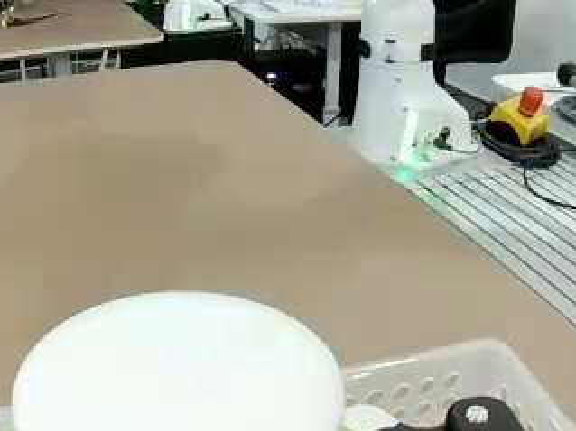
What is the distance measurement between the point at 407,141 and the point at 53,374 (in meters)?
0.886

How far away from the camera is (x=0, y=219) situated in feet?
1.727

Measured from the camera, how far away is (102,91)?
2.873 feet

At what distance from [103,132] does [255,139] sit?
6.92 inches

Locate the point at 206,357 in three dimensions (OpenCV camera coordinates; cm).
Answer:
(-1.3, 2.3, 10.4)

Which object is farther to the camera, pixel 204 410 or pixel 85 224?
pixel 85 224

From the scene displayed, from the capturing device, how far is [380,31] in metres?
0.908

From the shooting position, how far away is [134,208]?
55.1 cm

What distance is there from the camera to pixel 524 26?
10.624 feet

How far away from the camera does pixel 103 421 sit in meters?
0.093

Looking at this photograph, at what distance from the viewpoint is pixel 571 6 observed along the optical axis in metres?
2.903

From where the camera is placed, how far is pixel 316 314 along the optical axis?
1.368ft

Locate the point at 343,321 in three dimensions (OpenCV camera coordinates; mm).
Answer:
(36, 67, 411)

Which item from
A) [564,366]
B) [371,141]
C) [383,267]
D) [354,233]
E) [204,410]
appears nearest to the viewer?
[204,410]

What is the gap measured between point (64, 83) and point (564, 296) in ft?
2.423

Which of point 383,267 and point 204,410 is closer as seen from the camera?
point 204,410

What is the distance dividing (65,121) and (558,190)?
27.99 inches

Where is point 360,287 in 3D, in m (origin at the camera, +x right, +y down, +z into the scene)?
(0.050, 0.049, 0.447)

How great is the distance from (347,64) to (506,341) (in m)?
2.277

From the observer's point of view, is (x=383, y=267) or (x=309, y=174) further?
(x=309, y=174)

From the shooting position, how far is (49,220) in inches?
20.63

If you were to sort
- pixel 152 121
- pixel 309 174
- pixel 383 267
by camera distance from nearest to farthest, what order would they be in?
pixel 383 267 → pixel 309 174 → pixel 152 121

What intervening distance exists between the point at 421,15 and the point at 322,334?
2.103 ft
